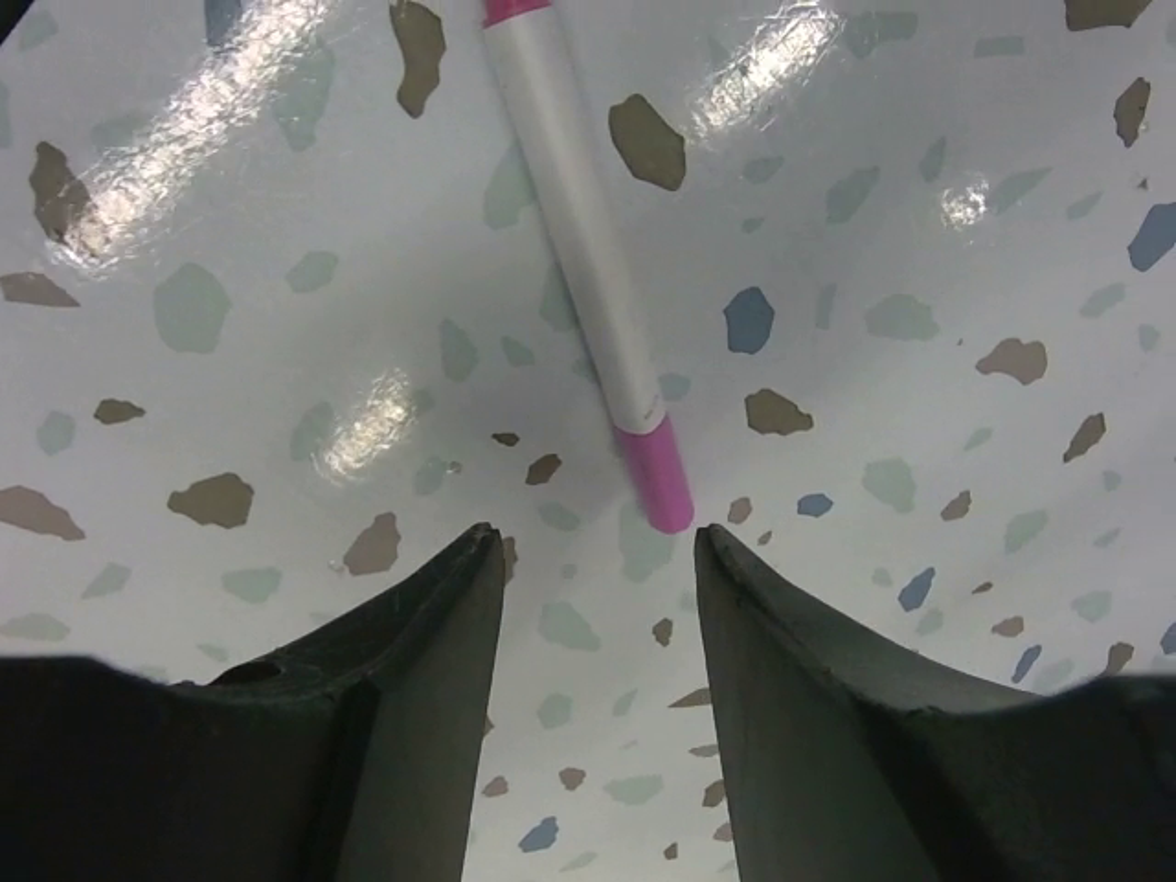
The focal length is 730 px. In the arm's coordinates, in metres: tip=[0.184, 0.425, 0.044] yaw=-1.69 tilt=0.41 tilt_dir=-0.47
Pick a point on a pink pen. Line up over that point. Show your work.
Pink pen: at (524, 35)
Spot straight below the gripper: (576, 460)
Gap right in the picture ≈ -0.009 m
Gap up in the picture ≈ 0.092 m
Picture right, in the arm's axes = (cos(yaw), sin(yaw)) = (cos(-1.69), sin(-1.69)) = (-0.119, -0.993)
Picture up, in the arm's axes = (-sin(yaw), cos(yaw)) = (0.993, -0.119)
Move = gap right * picture right + gap up * picture up = -0.009 * (-0.119, -0.993) + 0.092 * (0.993, -0.119) = (0.092, -0.002) m
Goal = tip + move = (0.184, 0.425) + (0.092, -0.002) = (0.276, 0.423) m
Length of the move = sqrt(0.092^2 + (-0.002)^2) = 0.092 m
Lined up before moving (within 0.02 m)? 0.092 >= 0.02, so no
